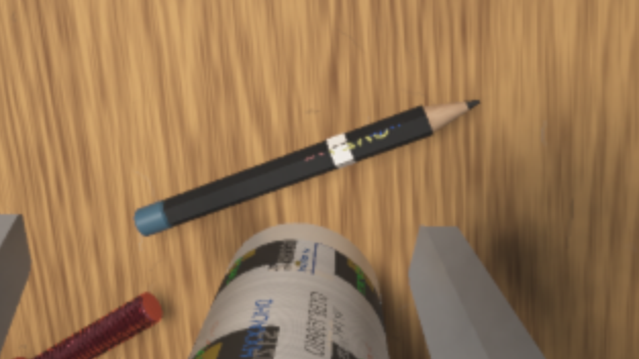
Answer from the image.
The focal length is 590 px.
direct distance the bolt near (x=70, y=353)–the spot at (x=382, y=9)	6.4 inches
depth reading for the bolt near (x=70, y=353)	8.3 inches
distance from camera to the spot at (x=172, y=43)	7.5 inches
the spot at (x=637, y=251) z-depth	8.0 inches
